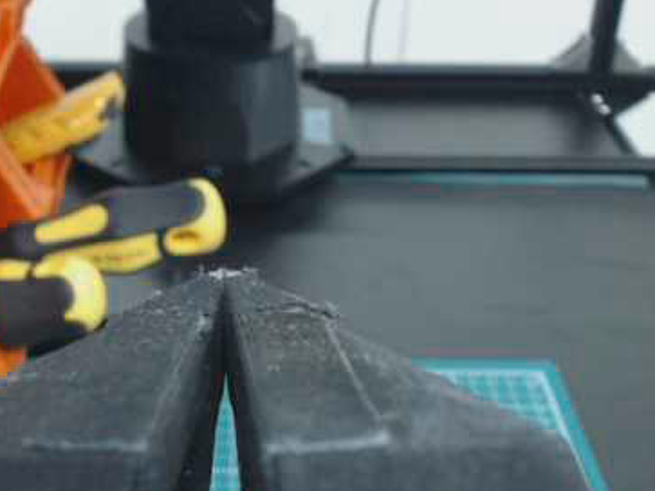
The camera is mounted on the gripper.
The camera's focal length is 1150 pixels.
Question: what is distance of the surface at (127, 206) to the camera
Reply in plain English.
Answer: The distance from the camera to the surface at (127, 206) is 39.2 centimetres.

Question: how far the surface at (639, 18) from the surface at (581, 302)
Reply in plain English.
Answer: The surface at (639, 18) and the surface at (581, 302) are 132.5 centimetres apart.

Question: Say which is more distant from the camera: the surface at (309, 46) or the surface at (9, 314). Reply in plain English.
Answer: Ranking the surface at (309, 46) and the surface at (9, 314) by depth, the farther comes out as the surface at (309, 46).

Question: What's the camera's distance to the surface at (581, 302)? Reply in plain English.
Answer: The depth of the surface at (581, 302) is 68.0 centimetres.

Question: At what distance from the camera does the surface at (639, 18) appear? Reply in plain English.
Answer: The surface at (639, 18) is at a depth of 189.2 centimetres.

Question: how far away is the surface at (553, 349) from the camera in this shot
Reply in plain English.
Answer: The camera is separated from the surface at (553, 349) by 63.7 centimetres.

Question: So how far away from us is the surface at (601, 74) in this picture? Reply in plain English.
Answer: The range from the camera to the surface at (601, 74) is 92.2 centimetres.

